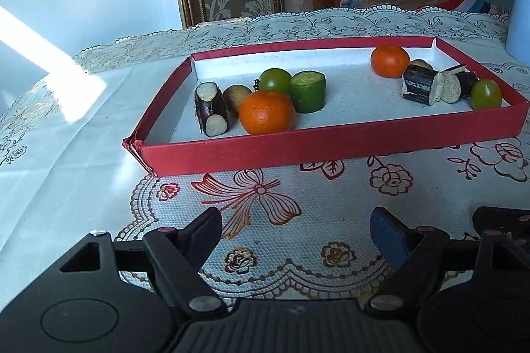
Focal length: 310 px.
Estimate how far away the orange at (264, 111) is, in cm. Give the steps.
Physical size ≈ 4.3 cm
Edge pixels: (239, 114), (294, 109)
Size in pixels = √((294 − 239)² + (114 − 109)²) = 55 px
Depth = focal length × physical size / size in pixels = 310 × 4.3 / 55 = 24.2 cm
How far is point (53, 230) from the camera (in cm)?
17.0
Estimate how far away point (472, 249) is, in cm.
8.3
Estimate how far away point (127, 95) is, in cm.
35.3
